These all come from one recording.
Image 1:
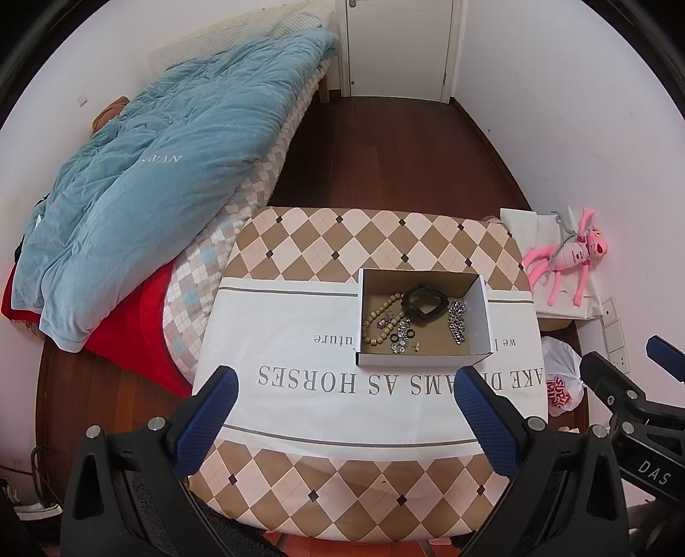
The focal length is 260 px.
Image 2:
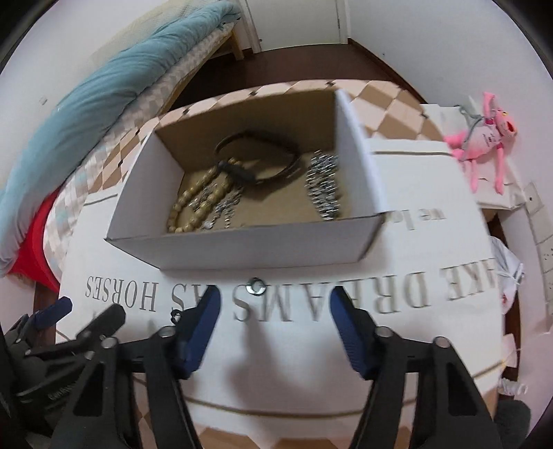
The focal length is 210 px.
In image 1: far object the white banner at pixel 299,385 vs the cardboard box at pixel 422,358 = white banner
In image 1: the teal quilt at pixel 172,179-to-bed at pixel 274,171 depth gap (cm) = 26.9
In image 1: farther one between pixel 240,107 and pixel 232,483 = pixel 240,107
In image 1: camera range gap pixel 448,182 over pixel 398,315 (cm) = 80.6
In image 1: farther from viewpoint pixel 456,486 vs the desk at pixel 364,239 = desk at pixel 364,239
